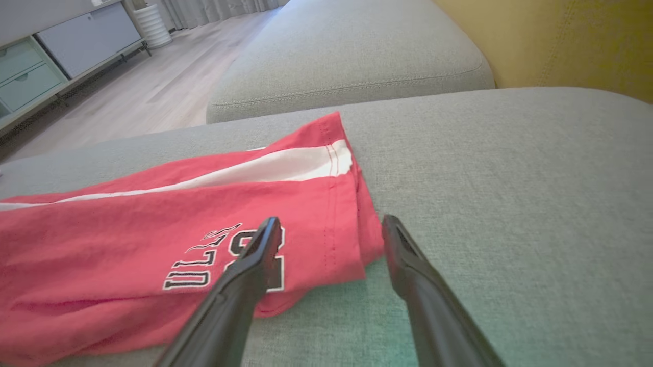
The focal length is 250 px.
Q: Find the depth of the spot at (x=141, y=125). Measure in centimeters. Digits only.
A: 134.9
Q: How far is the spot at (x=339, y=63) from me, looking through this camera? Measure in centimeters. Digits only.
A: 45.1
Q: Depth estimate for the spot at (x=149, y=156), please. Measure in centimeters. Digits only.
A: 28.5
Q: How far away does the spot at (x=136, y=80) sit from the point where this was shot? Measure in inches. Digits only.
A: 76.8
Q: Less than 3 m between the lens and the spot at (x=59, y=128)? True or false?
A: True
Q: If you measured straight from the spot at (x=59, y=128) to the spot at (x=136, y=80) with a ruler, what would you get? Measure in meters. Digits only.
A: 0.672
